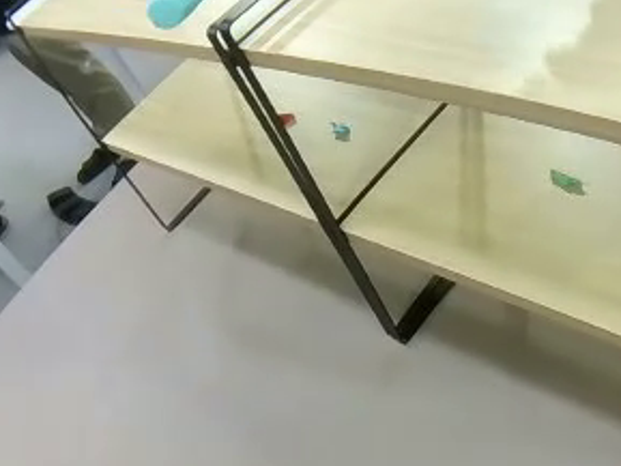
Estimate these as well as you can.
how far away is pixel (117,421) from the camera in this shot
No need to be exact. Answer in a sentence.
In this image, the depth of pixel (117,421) is roughly 82 centimetres.

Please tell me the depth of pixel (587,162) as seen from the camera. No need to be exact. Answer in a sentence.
In camera coordinates, pixel (587,162) has a depth of 55 centimetres.

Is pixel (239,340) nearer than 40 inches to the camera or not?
Yes.

